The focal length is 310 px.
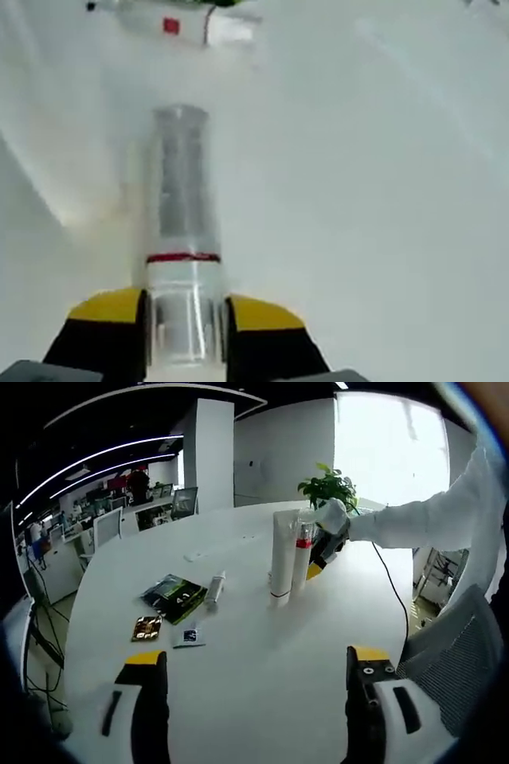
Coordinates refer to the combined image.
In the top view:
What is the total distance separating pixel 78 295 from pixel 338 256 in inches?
4.74

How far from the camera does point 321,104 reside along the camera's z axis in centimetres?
20.9

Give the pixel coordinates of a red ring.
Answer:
[184, 257]

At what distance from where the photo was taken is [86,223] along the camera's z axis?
0.13 meters

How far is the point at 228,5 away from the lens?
27.7 centimetres

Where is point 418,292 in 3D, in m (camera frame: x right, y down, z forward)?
(0.088, 0.055, 0.143)

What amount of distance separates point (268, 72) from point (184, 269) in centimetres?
16.4

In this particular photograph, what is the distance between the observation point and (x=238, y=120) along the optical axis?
0.612ft

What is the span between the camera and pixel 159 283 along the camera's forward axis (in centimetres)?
10.5

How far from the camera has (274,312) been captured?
9.8cm

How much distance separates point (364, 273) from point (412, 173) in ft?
0.27

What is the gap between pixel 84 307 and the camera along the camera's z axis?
82mm

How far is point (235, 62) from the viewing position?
22.1 centimetres

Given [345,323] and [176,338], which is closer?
[176,338]

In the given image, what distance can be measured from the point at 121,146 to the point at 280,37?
0.18m

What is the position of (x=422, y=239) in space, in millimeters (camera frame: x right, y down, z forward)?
(98, 30, 161)

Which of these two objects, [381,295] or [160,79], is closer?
[381,295]

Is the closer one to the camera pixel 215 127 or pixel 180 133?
pixel 180 133
